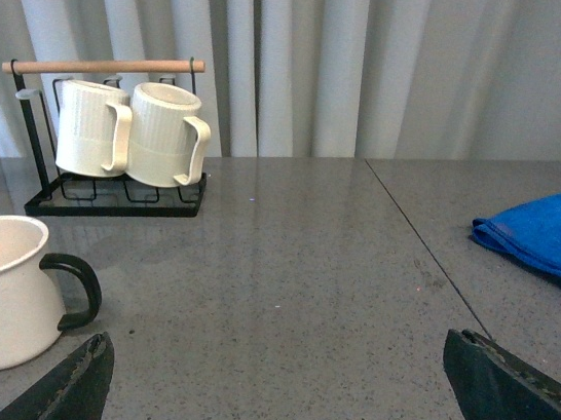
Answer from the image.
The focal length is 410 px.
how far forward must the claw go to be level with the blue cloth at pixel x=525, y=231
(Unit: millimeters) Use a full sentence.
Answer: The approach-axis offset between the TCP and the blue cloth at pixel x=525, y=231 is 291 millimeters.
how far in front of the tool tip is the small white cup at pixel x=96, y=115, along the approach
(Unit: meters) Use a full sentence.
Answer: Depth-wise, along the approach, the small white cup at pixel x=96, y=115 lies in front of the fingers by 0.356 meters.
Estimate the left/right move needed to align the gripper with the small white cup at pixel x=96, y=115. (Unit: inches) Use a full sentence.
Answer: The arm's lateral step to align the jaws with the small white cup at pixel x=96, y=115 is 5.9 inches to the left.
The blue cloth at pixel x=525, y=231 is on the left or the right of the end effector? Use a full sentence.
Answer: Compared with the jaws, the blue cloth at pixel x=525, y=231 is off to the right.
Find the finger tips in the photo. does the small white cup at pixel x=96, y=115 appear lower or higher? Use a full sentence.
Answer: The small white cup at pixel x=96, y=115 is higher in the photo.
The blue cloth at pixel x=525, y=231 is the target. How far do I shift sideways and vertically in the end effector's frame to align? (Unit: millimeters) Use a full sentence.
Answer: The sideways and vertical offset from the gripper's axis to the blue cloth at pixel x=525, y=231 is 288 millimeters to the right and 121 millimeters down.
